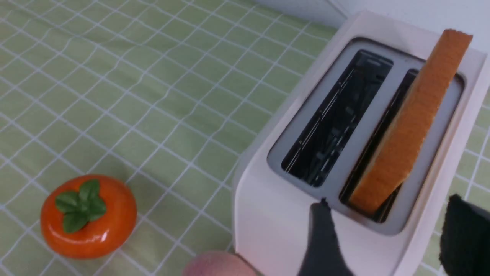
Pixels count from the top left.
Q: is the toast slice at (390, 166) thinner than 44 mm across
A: yes
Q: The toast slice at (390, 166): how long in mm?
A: about 137 mm
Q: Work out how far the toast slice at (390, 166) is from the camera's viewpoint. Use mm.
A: about 184 mm
